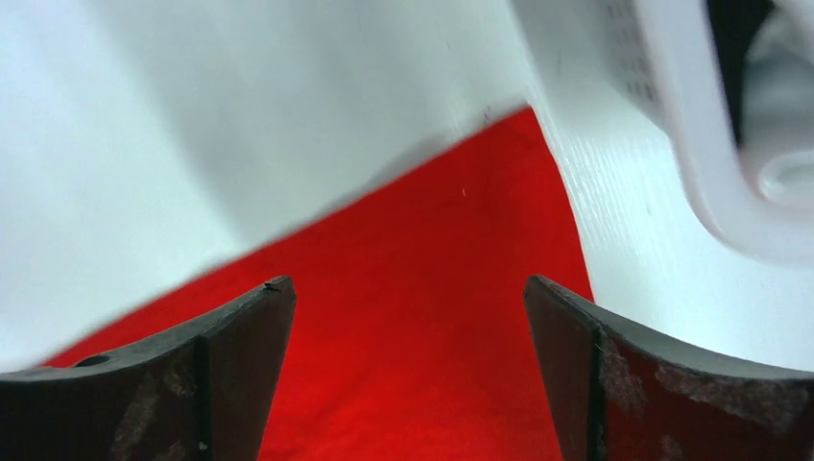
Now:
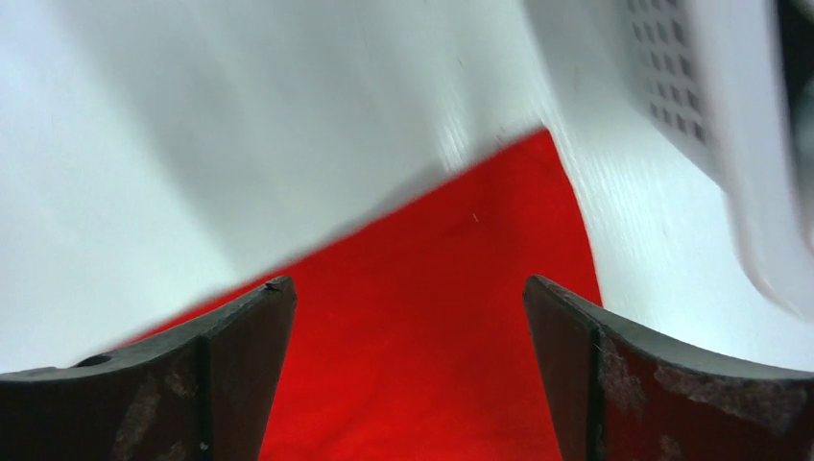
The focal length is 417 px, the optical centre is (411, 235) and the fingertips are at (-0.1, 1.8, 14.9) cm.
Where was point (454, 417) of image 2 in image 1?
[445, 391]
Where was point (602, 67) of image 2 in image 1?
[584, 54]
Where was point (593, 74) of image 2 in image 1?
[577, 61]
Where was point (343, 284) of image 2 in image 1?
[339, 255]
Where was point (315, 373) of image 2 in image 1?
[311, 344]
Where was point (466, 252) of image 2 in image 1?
[458, 224]
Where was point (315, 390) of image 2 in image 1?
[311, 362]
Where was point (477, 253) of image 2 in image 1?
[468, 226]
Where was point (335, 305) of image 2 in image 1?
[331, 277]
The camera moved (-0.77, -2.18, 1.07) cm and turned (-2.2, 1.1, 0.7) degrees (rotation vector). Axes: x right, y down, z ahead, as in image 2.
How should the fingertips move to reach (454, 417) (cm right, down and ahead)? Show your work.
Match in image 1: (445, 391)
Lens distortion: small
With the camera's turn undone = (445, 391) rotated by (2.2, -1.1, -0.7) degrees = (438, 372)
Parallax in y = 372 - 417 = -45 px
Pixels from centre = 372 - 235 = 137 px
Depth = (focal length * move down - pixels from centre * move ahead) / parallax = (417 * (-2.18) - 137 * 1.07) / (-45) = (-909.06 - 146.59) / (-45) = -1055.65 / (-45) = 23.5 cm
Right of the camera = (x - centre x) * depth / focal length = (454 - 411) * 23.5 / 417 = 2.4 cm
Down from the camera = (y - centre y) * depth / focal length = (417 - 235) * 23.5 / 417 = 10.3 cm
Offset = (right, down, depth) - fingertips = (2.4, 10.3, 23.5) - (-0.1, 1.8, 14.9) = (2.5, 8.5, 8.6) cm
Between the fingers? no
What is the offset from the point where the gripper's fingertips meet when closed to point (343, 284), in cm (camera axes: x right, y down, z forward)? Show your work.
Match in image 1: (339, 255)
Lens distortion: small
With the camera's turn undone = (339, 255) rotated by (2.2, -1.1, -0.7) degrees = (331, 240)
Parallax in y = 240 - 284 = -44 px
Pixels from centre = 240 - 235 = 5 px
Depth = (focal length * move down - pixels from centre * move ahead) / parallax = (417 * (-2.18) - 5 * 1.07) / (-44) = (-909.06 - 5.35) / (-44) = -914.41 / (-44) = 20.8 cm
Right of the camera = (x - centre x) * depth / focal length = (343 - 411) * 20.8 / 417 = -3.4 cm
Down from the camera = (y - centre y) * depth / focal length = (284 - 235) * 20.8 / 417 = 2.4 cm
Offset = (right, down, depth) - fingertips = (-3.4, 2.4, 20.8) - (-0.1, 1.8, 14.9) = (-3.3, 0.6, 5.9) cm
Between the fingers? no
